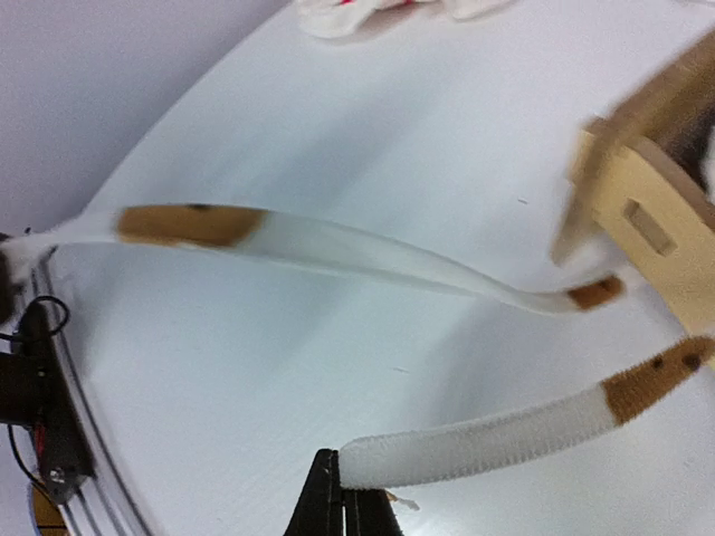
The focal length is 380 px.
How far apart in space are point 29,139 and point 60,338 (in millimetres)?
205

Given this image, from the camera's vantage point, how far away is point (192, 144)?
31.7 centimetres

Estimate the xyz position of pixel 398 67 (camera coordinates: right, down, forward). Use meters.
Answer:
(0.038, -0.157, 0.271)

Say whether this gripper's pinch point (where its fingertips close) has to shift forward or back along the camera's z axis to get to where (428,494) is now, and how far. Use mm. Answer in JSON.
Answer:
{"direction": "forward", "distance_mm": 74}

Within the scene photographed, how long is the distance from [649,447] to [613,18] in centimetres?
32.6

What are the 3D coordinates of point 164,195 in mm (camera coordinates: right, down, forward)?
(-162, -63, 305)

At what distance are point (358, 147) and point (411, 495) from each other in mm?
216

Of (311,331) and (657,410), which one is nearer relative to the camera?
(657,410)

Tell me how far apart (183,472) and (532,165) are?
11.60 inches

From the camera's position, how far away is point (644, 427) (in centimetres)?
14.2

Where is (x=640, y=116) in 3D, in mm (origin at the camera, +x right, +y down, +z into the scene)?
(89, -46, 88)

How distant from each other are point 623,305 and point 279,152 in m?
0.249

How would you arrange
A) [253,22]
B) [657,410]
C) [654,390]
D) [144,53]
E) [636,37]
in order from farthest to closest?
[253,22]
[144,53]
[636,37]
[657,410]
[654,390]

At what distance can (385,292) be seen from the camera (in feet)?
0.697

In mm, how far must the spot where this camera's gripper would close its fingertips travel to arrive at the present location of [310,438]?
113

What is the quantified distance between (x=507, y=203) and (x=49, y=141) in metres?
0.421

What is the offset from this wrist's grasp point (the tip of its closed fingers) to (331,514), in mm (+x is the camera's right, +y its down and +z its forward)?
(-3, -3, -27)

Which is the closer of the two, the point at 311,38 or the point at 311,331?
the point at 311,331

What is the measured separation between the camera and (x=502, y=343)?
183mm

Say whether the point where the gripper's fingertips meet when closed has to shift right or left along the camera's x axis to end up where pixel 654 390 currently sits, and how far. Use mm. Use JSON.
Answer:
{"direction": "right", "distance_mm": 64}

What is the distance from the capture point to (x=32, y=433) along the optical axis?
0.235m

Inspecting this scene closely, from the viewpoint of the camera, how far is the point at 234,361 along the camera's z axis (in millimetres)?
228

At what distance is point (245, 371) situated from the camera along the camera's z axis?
0.223 metres

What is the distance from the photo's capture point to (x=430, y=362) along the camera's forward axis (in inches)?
7.53

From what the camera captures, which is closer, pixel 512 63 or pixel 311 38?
pixel 512 63

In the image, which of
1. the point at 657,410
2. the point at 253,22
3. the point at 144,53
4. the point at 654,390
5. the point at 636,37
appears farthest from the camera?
the point at 253,22

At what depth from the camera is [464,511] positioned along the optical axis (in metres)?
0.159
